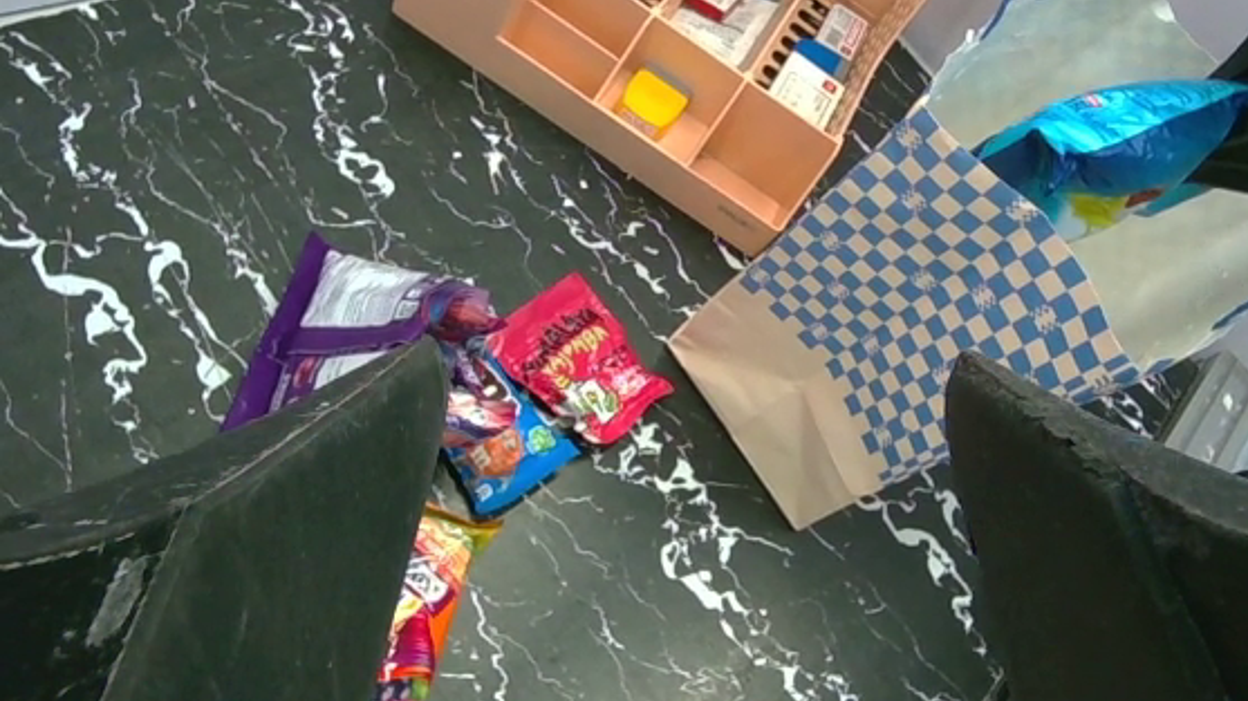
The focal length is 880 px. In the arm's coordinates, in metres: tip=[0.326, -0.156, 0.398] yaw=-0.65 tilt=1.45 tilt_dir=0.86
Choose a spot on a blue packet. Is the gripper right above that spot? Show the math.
Blue packet: pixel (1112, 151)
Going straight down, the gripper lands at: (375, 660)
Error right in the image ≈ 0.246 m
Error up in the image ≈ 0.193 m
Image right, in the arm's axes = (cos(yaw), sin(yaw)) = (cos(-0.65), sin(-0.65)) = (0.796, -0.605)
Image up, in the arm's axes = (-sin(yaw), cos(yaw)) = (0.605, 0.796)
Move = error right × image right + error up × image up = 0.246 × (0.796, -0.605) + 0.193 × (0.605, 0.796) = (0.313, 0.005) m
Target = tip + move = (0.326, -0.156) + (0.313, 0.005) = (0.639, -0.151) m
Distance to move = √(0.313² + 0.005²) = 0.313 m
Lined up (within 0.02 m)? 0.313 ≥ 0.02, so no
